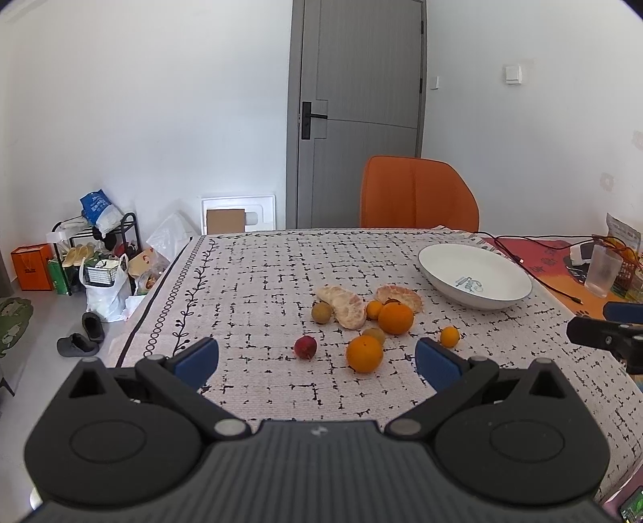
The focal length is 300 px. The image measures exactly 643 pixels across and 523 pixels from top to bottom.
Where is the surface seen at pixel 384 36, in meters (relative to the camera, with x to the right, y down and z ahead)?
(0.422, -1.471, 1.451)

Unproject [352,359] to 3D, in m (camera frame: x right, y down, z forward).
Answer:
(0.034, 0.091, 0.290)

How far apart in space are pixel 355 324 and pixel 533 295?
0.352 meters

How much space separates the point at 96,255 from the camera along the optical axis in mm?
1488

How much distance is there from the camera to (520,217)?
41.59 inches

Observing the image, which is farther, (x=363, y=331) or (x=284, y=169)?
(x=284, y=169)

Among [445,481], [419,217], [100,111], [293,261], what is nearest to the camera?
[445,481]

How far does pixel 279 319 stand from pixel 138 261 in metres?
1.590

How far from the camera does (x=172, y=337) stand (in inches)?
12.72

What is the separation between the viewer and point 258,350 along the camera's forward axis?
0.321 m

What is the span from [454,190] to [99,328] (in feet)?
6.098

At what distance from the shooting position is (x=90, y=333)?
130.3cm

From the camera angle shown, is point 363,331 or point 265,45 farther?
point 265,45

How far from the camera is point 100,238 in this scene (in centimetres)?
152.6

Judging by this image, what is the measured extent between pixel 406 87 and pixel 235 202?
4.390 ft

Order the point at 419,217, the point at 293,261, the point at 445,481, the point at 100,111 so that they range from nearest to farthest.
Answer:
the point at 445,481 < the point at 293,261 < the point at 419,217 < the point at 100,111

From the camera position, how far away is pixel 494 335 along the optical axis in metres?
0.346

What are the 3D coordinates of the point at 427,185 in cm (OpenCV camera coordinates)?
(38.6, -29.2, 98.5)

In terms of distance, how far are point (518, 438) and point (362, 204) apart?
856 mm

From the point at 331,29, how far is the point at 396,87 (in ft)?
1.833

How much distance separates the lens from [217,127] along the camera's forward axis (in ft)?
5.164

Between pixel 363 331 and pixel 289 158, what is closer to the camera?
pixel 363 331

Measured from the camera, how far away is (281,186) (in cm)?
180.4
